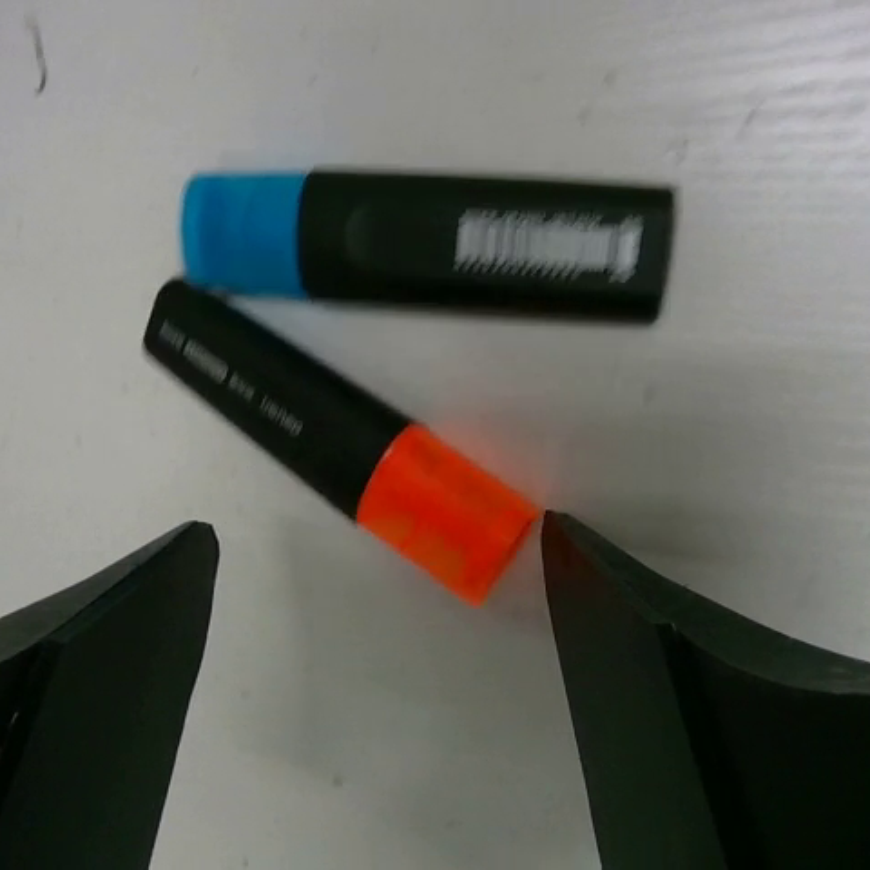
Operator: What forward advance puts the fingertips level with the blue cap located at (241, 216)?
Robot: 5 cm
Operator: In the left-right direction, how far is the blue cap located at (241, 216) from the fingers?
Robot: Left by 3 cm
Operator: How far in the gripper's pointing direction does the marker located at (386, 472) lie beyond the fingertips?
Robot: 1 cm
